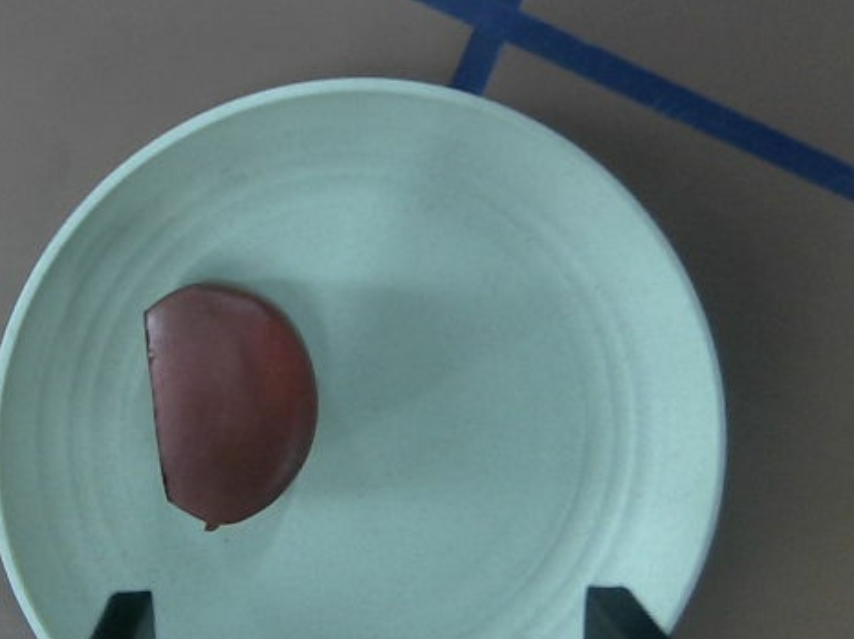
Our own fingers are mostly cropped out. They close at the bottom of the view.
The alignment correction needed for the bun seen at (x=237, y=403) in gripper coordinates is 3 centimeters left and 3 centimeters up.
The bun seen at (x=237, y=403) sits 8 centimeters from the gripper's fingertips.
